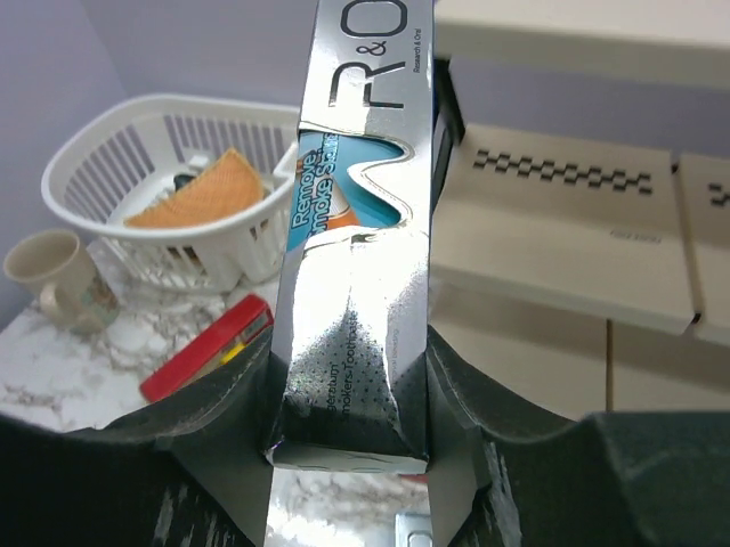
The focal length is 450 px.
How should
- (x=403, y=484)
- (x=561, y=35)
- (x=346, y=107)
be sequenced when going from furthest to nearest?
1. (x=403, y=484)
2. (x=561, y=35)
3. (x=346, y=107)

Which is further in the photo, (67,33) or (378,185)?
(67,33)

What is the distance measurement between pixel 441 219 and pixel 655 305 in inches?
7.79

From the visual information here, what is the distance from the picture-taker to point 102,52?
2.561 ft

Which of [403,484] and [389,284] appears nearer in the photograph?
[389,284]

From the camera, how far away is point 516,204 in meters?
0.456

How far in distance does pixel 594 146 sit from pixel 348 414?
51.4cm

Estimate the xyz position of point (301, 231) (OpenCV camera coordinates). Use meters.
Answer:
(-0.021, -0.014, 0.139)

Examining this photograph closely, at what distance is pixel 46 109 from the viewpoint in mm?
707

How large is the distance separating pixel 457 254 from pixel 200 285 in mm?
424

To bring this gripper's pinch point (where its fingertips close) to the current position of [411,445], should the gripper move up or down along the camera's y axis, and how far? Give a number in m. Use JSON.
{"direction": "down", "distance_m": 0.024}

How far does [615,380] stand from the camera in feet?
1.774

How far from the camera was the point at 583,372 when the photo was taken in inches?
21.69

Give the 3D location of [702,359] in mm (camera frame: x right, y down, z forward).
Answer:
(417, 104, 552)

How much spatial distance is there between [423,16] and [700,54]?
154mm

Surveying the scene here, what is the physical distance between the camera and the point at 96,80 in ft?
2.561

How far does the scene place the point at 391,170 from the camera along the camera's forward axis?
14.5 centimetres

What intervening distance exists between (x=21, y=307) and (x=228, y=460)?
0.826 m

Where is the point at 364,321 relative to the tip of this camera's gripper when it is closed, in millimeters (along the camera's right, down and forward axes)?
(5, -7, -23)

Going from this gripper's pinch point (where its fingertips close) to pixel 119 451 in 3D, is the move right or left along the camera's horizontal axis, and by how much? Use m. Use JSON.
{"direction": "left", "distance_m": 0.021}

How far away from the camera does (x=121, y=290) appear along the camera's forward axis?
71.5 centimetres

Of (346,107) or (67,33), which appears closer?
(346,107)

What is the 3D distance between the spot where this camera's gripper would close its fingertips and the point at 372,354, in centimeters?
2.7

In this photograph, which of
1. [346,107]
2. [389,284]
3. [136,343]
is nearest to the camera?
[389,284]

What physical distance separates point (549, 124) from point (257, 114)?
18.38 inches

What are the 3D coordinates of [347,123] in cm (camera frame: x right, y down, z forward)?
(-0.7, -5.2, 15.2)

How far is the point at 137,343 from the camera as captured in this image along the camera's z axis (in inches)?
25.42
